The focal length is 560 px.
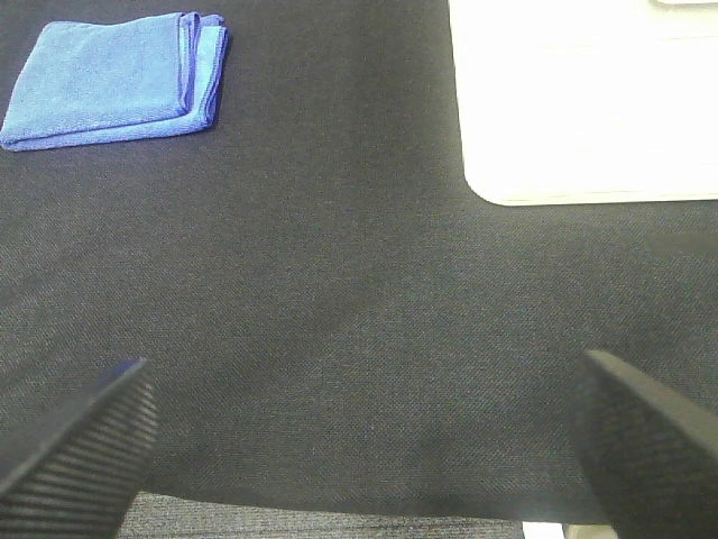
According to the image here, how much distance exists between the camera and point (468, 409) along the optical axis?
32.7 centimetres

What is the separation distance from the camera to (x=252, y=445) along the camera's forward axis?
1.068ft

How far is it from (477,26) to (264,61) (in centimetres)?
19.5

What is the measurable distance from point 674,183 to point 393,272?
0.675 ft

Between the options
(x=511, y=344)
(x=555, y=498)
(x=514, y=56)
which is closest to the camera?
(x=555, y=498)

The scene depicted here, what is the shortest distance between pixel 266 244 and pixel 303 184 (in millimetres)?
59

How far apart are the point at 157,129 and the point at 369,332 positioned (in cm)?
26.0

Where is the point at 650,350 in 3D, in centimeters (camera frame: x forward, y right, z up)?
(33.8, 17.3, -6.0)

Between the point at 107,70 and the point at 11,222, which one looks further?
the point at 107,70

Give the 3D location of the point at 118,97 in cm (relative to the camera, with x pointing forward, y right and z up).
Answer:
(48.6, -20.7, 13.1)

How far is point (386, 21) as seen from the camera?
53.7 cm

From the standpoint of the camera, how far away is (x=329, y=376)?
34.5 centimetres

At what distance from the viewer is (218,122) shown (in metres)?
0.479

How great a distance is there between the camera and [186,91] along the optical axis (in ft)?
1.587

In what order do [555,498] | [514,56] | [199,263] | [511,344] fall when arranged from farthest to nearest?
[514,56] → [199,263] → [511,344] → [555,498]

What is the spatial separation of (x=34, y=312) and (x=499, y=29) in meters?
0.432

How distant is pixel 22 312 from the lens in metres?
0.388

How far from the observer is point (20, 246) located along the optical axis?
1.379 feet

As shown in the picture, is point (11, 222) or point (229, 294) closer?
point (229, 294)

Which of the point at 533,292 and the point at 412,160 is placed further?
the point at 412,160

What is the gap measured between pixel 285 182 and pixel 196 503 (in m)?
0.230

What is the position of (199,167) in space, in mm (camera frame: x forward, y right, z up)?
(451, -128, 66)

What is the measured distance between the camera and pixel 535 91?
453 millimetres
